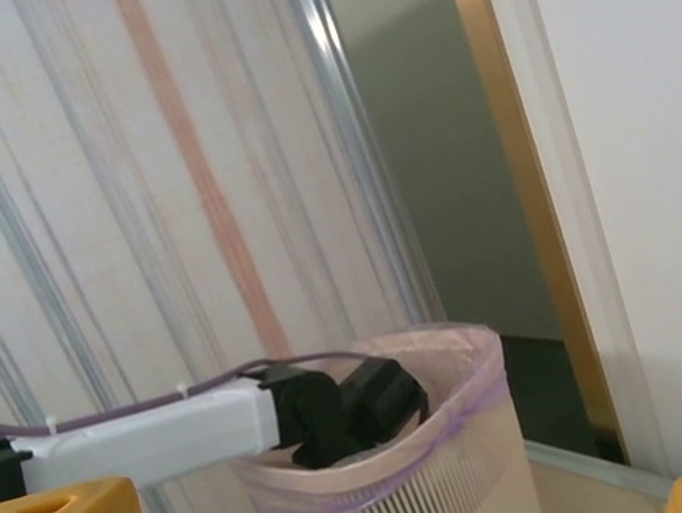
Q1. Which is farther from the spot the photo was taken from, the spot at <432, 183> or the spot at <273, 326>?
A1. the spot at <432, 183>

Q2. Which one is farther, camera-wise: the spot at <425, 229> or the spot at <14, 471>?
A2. the spot at <425, 229>

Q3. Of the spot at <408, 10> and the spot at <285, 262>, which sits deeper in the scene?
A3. the spot at <408, 10>

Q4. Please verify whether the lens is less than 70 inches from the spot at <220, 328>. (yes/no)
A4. yes

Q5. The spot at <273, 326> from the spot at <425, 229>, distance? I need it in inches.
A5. 98.5 inches

